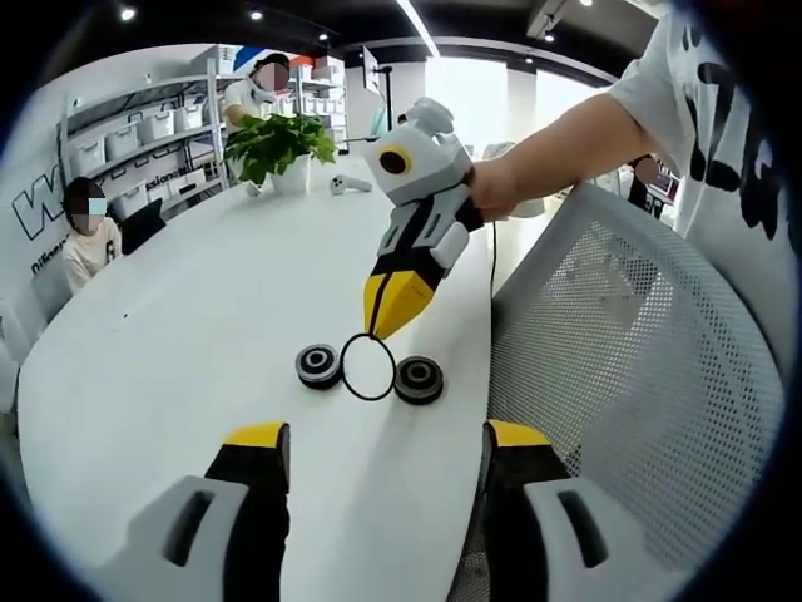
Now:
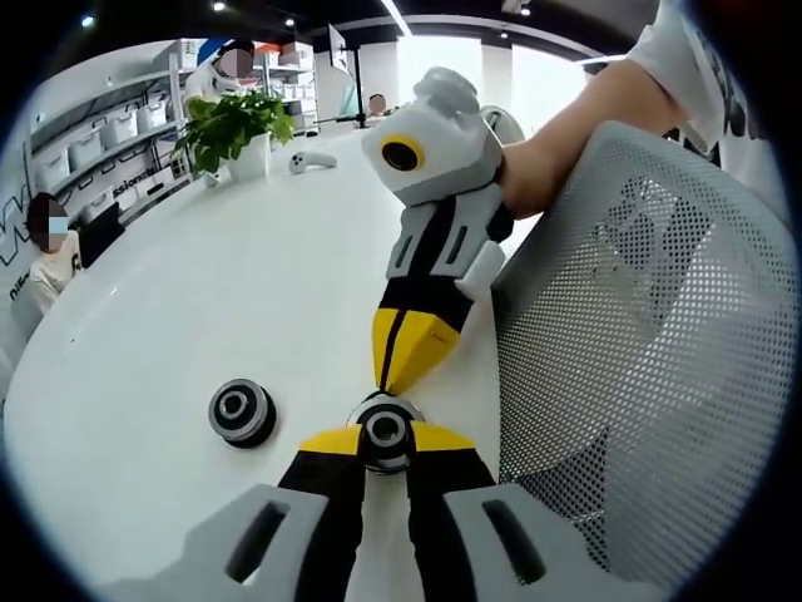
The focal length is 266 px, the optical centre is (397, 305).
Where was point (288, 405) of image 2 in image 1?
[351, 364]
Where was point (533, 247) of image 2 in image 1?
[523, 270]
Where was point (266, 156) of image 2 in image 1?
[307, 174]
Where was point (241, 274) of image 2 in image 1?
[303, 276]
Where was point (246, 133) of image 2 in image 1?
[292, 153]
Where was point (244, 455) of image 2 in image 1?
[317, 395]
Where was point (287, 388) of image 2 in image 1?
[349, 353]
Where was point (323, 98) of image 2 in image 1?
[353, 115]
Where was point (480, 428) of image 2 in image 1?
[476, 384]
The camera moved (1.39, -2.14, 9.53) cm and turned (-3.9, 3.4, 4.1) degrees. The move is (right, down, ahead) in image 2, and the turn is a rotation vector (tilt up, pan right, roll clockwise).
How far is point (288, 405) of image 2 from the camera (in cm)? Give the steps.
In image 1: (351, 364)
Lens distortion: too large to triangulate
Estimated depth ≈ 15.1 cm
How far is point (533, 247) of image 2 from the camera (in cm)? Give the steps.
In image 1: (523, 270)
Lens distortion: too large to triangulate
Estimated depth ≈ 20.4 cm
